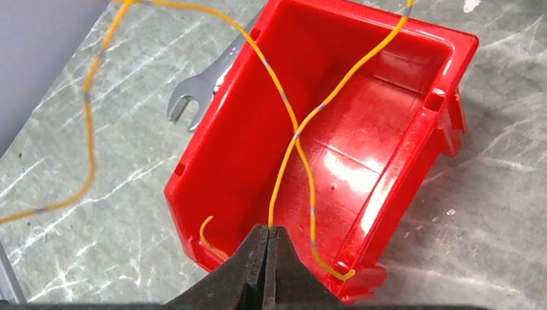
Operator: Which of point x=272, y=67 and point x=119, y=188 is at the greater distance from the camera? Reply in plain English.
Robot: Seen from the camera, of point x=272, y=67 and point x=119, y=188 the further one is point x=119, y=188.
Operator: distance camera point x=218, y=166
Answer in millimetres. Reply in plain English.
Robot: The z-distance from the camera to point x=218, y=166 is 255mm.
Operator: What's the camera's distance to point x=18, y=65? Answer in millimetres. Reply in plain English.
Robot: Relative to the camera, point x=18, y=65 sits at a depth of 479mm.
Operator: Depth reading at point x=219, y=189? Answer in millimetres. Reply in plain English.
Robot: The camera is separated from point x=219, y=189 by 264mm.
